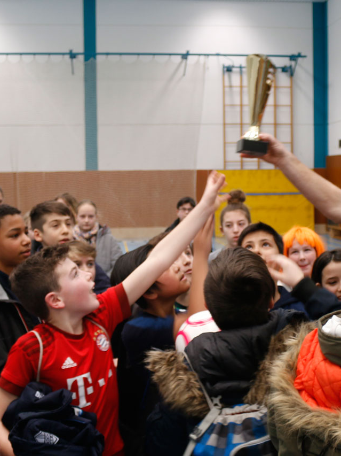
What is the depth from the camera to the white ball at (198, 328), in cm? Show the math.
Opposite edges: (175, 346), (215, 322)
Physical size across the line of sight ≈ 16.5 cm
Apparent size = √((215 - 175)² + (346 - 322)²) = 47 px
Focal length ≈ 500 px
Depth = focal length · physical size / apparent size = 500 · 16.5 / 47 = 175.5 cm
